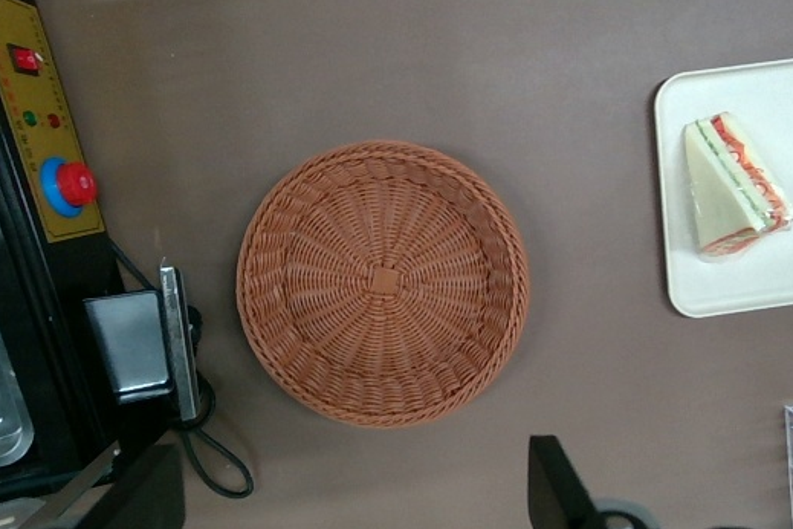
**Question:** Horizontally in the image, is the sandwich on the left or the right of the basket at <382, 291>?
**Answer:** right

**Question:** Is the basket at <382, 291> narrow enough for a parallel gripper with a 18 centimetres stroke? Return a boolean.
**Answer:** false

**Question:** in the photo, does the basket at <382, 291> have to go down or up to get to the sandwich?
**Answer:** up

